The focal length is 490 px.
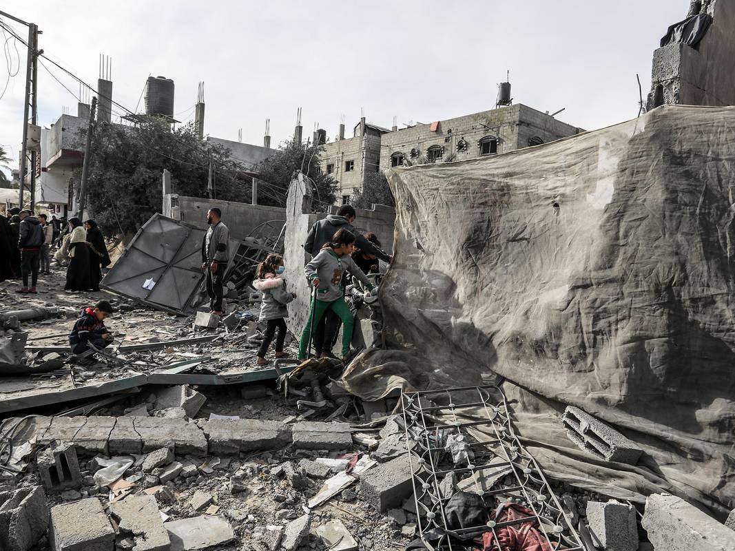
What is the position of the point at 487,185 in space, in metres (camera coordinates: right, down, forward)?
(1.08, -0.81, 4.40)

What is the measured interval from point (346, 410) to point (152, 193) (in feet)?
44.6

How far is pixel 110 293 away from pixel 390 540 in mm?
8354

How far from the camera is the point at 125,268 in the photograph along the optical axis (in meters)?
8.48

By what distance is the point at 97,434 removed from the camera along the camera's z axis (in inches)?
141

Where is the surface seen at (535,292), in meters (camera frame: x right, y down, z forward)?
(1.31, 0.13, 3.79)

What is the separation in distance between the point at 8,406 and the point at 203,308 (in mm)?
4516

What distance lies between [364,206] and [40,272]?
1597 cm

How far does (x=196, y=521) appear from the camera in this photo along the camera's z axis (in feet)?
9.29

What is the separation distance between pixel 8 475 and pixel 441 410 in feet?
9.79

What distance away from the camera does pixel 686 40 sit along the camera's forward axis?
18.9ft

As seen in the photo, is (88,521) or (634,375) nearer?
(88,521)

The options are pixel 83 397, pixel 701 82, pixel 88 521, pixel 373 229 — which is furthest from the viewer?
pixel 373 229

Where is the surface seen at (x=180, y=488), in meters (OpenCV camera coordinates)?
(-1.23, 1.40, 3.22)

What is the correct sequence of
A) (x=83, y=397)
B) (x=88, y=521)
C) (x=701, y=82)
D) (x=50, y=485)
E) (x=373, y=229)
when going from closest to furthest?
(x=88, y=521), (x=50, y=485), (x=83, y=397), (x=701, y=82), (x=373, y=229)

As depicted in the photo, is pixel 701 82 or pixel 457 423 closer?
pixel 457 423

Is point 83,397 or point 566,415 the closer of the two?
point 566,415

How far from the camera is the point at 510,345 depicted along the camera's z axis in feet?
12.6

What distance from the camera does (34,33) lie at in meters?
13.7

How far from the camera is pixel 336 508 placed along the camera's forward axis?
304cm

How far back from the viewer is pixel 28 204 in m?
26.4

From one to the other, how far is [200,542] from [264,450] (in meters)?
1.05

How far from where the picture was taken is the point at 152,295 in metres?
8.44
